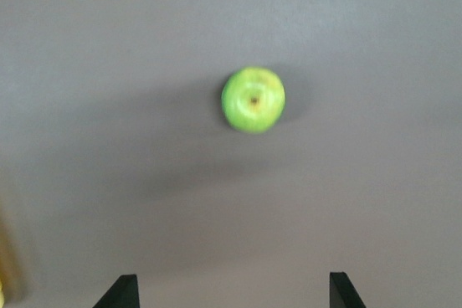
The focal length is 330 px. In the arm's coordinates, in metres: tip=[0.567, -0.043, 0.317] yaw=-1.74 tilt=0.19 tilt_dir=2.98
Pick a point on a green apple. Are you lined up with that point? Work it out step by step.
Green apple: at (252, 93)
Going straight down, the gripper lands at: (245, 135)
Gap right in the image ≈ 0.010 m
Gap up in the image ≈ 0.066 m
Image right, in the arm's axes = (cos(yaw), sin(yaw)) = (cos(-1.74), sin(-1.74)) = (-0.168, -0.986)
Image up, in the arm's axes = (-sin(yaw), cos(yaw)) = (0.986, -0.168)
Move = gap right × image right + gap up × image up = 0.010 × (-0.168, -0.986) + 0.066 × (0.986, -0.168) = (0.063, -0.021) m
Target = tip + move = (0.567, -0.043) + (0.063, -0.021) = (0.630, -0.064) m
Length of the move = √(0.063² + (-0.021)²) = 0.066 m
Lined up (within 0.02 m)? 0.066 ≥ 0.02, so no
